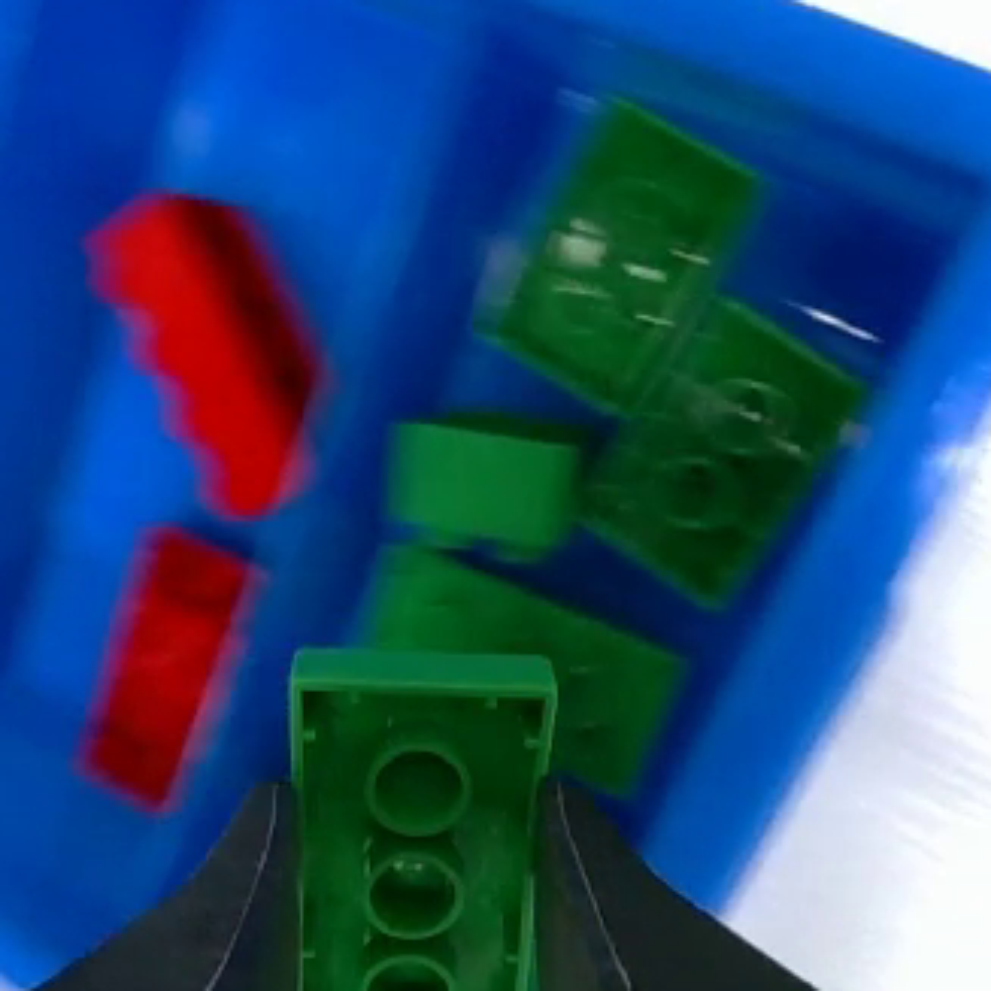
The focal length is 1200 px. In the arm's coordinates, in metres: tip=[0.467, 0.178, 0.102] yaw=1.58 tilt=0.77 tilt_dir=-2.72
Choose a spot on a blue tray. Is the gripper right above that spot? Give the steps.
Blue tray: at (374, 71)
Spot straight below the gripper: (423, 806)
Gap right in the image ≈ -0.051 m
Gap up in the image ≈ 0.118 m
Image right, in the arm's axes = (cos(yaw), sin(yaw)) = (cos(1.58), sin(1.58)) = (-0.009, 1.000)
Image up, in the arm's axes = (-sin(yaw), cos(yaw)) = (-1.000, -0.009)
Move = gap right · image right + gap up · image up = -0.051 · (-0.009, 1.000) + 0.118 · (-1.000, -0.009) = (-0.118, -0.052) m
New position = tip + move = (0.467, 0.178) + (-0.118, -0.052) = (0.349, 0.126) m
Length of the move = √((-0.118)² + (-0.052)²) = 0.129 m
Lined up (within 0.02 m)? 0.129 ≥ 0.02, so no
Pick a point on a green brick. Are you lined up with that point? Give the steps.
Green brick: at (419, 753)
Spot straight below the gripper: (423, 806)
Gap right in the image ≈ 0.000 m
Gap up in the image ≈ 0.007 m
Image right, in the arm's axes = (cos(yaw), sin(yaw)) = (cos(1.58), sin(1.58)) = (-0.009, 1.000)
Image up, in the arm's axes = (-sin(yaw), cos(yaw)) = (-1.000, -0.009)
Move = gap right · image right + gap up · image up = 0.000 · (-0.009, 1.000) + 0.007 · (-1.000, -0.009) = (-0.007, 0.000) m
New position = tip + move = (0.467, 0.178) + (-0.007, 0.000) = (0.460, 0.178) m
Length of the move = √((-0.007)² + 0.000²) = 0.007 m
Lined up (within 0.02 m)? 0.007 < 0.02, so yes
